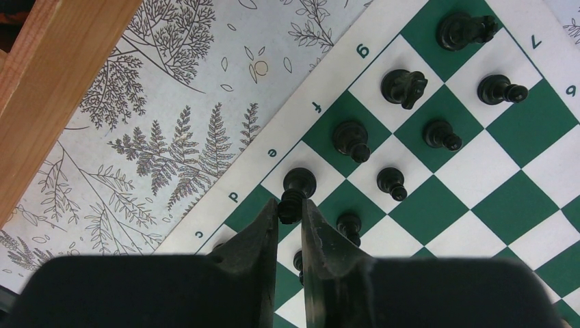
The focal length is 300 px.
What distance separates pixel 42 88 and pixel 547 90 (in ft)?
0.813

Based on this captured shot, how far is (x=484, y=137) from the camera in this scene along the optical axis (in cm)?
16.7

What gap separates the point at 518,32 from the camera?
147 mm

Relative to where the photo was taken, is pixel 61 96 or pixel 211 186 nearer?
pixel 61 96

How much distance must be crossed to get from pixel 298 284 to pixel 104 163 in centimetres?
14.8

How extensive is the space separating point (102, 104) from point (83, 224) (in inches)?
3.33

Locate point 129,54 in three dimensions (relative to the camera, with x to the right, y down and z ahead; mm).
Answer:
(-85, -59, 154)

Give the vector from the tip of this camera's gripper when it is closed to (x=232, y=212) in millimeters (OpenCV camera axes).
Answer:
(-37, 10, 38)

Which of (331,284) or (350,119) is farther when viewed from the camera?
(350,119)

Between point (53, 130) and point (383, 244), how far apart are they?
0.206 m

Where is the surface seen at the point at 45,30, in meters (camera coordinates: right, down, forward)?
(-0.089, -0.049, 0.105)

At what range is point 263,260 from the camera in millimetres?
76

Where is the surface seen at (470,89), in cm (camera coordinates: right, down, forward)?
(9.6, -4.2, 15.8)

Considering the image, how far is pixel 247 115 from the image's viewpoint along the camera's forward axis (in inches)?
6.51

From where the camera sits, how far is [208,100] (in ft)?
0.532

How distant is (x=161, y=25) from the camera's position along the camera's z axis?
149 mm

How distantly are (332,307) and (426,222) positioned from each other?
160 mm

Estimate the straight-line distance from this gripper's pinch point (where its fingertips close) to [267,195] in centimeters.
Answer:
3.6

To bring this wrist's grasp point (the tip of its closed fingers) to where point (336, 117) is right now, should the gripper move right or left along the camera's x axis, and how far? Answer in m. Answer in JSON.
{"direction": "right", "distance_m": 0.025}

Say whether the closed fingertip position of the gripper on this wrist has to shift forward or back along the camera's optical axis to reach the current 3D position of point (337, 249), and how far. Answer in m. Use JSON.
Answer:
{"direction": "back", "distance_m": 0.067}

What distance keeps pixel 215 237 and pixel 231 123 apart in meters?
0.077

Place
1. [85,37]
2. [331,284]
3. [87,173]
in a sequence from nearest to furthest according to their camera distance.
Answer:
[331,284], [85,37], [87,173]

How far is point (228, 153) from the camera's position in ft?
0.569

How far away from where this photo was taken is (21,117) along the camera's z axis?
12.8 centimetres

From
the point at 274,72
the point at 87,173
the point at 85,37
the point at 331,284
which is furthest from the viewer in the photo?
the point at 87,173

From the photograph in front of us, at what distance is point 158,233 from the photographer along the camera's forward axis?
0.637 ft
